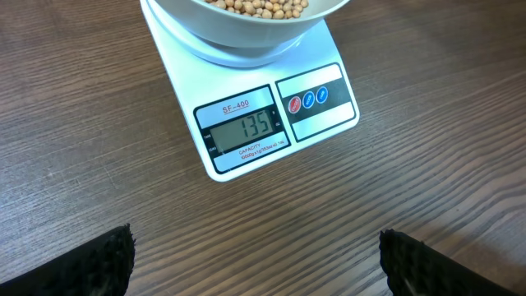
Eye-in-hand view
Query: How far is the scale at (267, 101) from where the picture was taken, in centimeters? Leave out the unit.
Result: 22.4
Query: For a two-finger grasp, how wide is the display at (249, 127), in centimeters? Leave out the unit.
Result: 1.9
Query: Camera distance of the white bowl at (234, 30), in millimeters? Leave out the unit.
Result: 152
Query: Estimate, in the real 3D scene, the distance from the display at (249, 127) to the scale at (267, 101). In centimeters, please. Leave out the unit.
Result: 2.7
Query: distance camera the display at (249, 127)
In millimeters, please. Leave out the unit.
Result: 218
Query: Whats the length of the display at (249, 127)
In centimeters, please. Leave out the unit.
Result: 4.9
